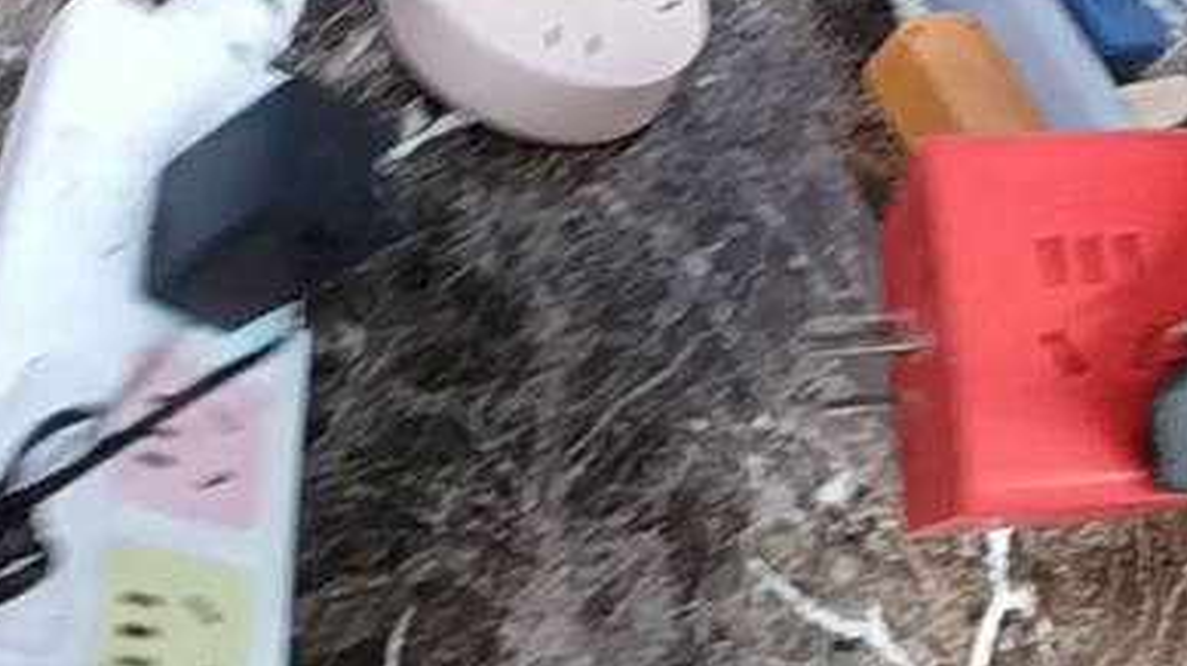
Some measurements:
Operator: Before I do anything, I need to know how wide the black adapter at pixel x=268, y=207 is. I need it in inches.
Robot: Probably around 1.6 inches.
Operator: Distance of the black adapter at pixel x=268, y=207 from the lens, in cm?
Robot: It's about 19.1 centimeters away.
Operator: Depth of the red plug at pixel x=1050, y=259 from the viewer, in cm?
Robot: Approximately 14.5 centimeters.
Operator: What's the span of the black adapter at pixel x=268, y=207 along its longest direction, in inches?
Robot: Around 2.2 inches long.
